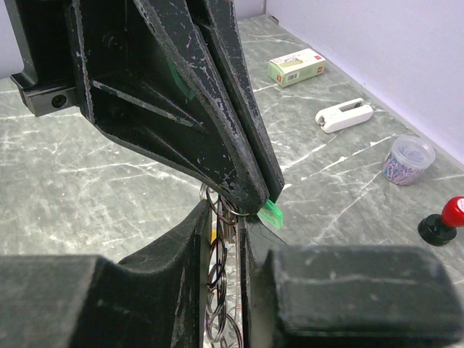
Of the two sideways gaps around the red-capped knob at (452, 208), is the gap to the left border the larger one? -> yes
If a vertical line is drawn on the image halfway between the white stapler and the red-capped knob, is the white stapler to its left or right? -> left
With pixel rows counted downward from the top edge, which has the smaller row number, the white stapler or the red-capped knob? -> the white stapler
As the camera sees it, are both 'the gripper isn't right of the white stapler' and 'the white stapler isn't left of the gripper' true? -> yes
